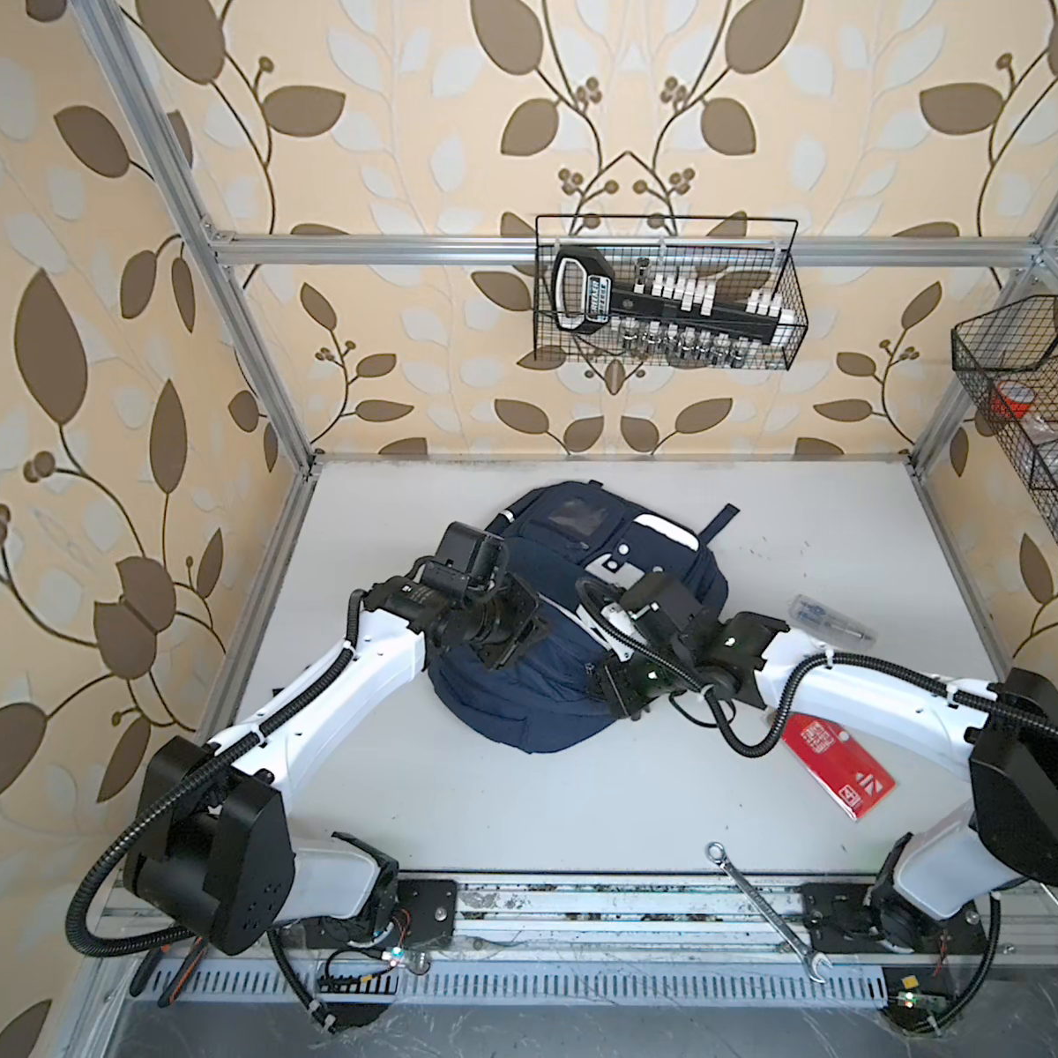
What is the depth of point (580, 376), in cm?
112.4
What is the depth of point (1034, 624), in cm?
97.5
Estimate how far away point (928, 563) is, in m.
1.085
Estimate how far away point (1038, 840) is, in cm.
43.8
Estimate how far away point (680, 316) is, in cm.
85.6
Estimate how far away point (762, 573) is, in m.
1.070
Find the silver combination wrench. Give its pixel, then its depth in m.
(717, 853), 0.799 m
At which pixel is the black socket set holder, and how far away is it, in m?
(586, 295), 0.876 m
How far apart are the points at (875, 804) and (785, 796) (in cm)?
11.1
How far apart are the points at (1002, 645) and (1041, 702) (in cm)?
67.8
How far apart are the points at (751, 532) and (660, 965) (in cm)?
65.6
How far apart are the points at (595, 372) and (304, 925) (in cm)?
88.7
